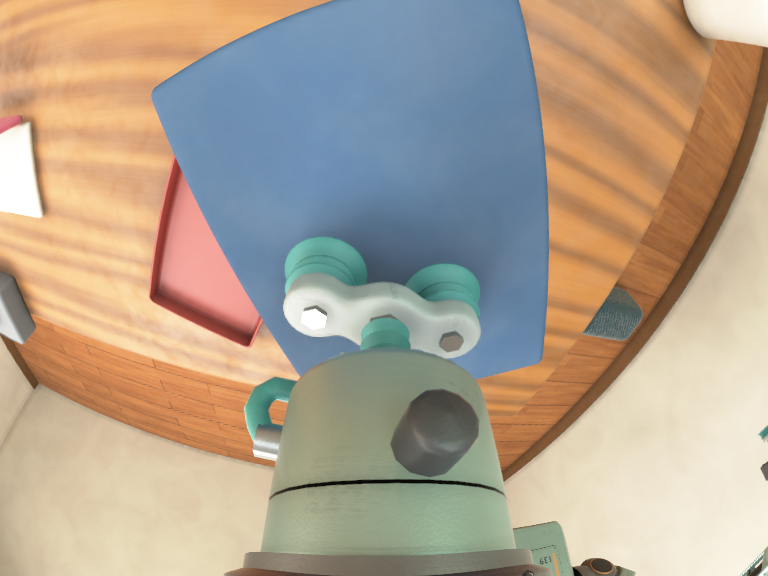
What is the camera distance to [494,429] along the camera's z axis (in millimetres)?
2031

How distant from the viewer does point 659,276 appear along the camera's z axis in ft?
4.28

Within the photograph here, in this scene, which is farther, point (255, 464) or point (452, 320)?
point (255, 464)

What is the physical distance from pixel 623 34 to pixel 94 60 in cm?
50.0

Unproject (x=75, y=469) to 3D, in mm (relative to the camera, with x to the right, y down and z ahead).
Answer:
(-2641, 1554, 1610)

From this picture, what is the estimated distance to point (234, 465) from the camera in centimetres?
228.7

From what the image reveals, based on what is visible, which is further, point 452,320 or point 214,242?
point 214,242

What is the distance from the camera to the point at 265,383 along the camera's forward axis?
7.8cm

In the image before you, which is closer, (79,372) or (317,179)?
(317,179)

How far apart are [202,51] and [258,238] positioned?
0.22 meters

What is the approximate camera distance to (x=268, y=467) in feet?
7.78

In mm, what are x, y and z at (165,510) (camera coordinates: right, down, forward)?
(-1704, 1735, 1750)

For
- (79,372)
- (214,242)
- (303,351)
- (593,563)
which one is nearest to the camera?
(303,351)

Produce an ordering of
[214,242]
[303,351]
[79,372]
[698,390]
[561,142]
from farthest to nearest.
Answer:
[79,372] > [698,390] > [214,242] > [561,142] > [303,351]

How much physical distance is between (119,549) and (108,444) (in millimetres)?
965

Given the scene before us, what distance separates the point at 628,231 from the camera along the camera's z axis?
11.70 inches

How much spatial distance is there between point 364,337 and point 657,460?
1991 millimetres

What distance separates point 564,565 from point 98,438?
3.38 m

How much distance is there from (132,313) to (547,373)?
0.60 m

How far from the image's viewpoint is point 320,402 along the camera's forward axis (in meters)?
0.06

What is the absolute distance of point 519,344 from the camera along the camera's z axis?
0.499ft

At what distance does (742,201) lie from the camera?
2.838 ft

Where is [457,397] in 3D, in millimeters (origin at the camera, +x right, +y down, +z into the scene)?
(11, 17, 48)
